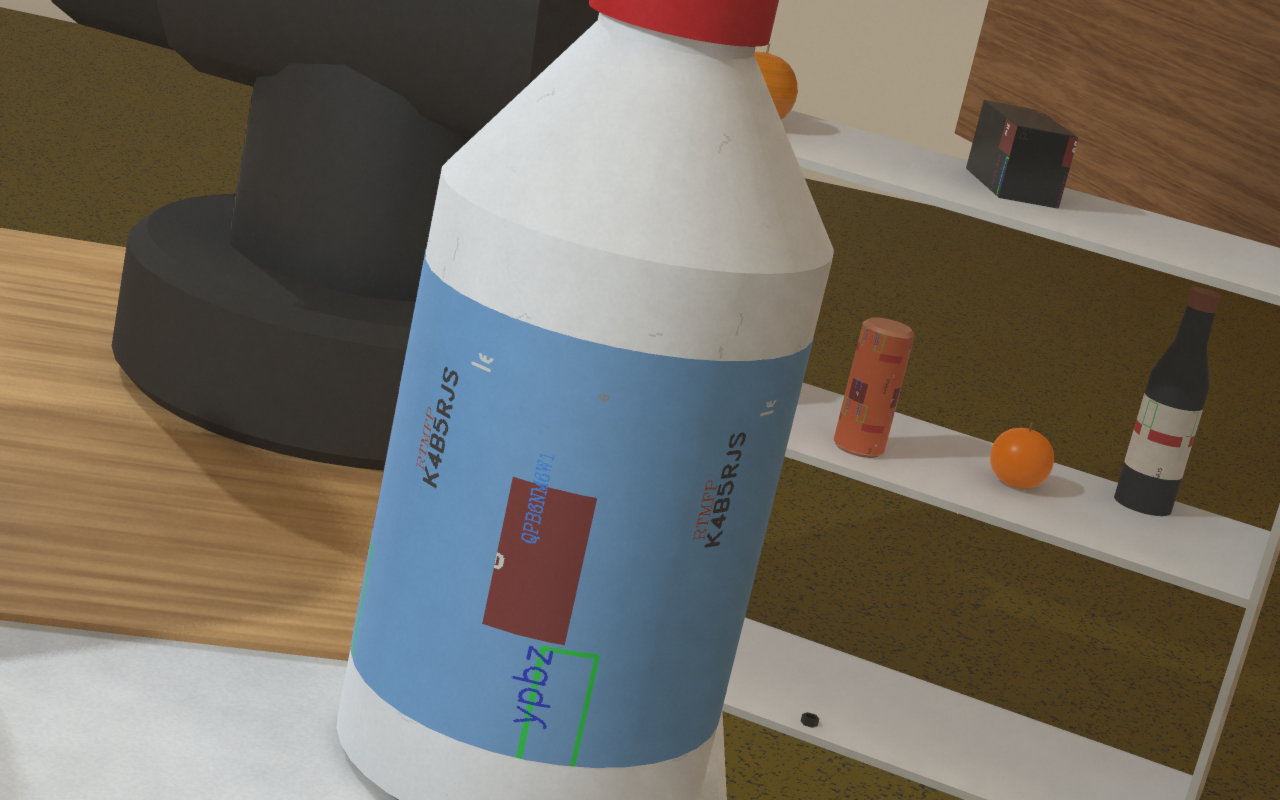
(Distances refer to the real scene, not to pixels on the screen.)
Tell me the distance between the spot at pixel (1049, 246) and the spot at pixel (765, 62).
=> I get 2.72 m.
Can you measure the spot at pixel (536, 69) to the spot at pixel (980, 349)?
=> Roughly 3.53 m in a straight line.
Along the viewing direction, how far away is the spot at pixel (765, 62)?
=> Looks like 2.30 m.
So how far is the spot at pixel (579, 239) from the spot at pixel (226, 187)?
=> About 3.67 m.
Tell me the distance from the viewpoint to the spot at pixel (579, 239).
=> I'd estimate 0.35 m.
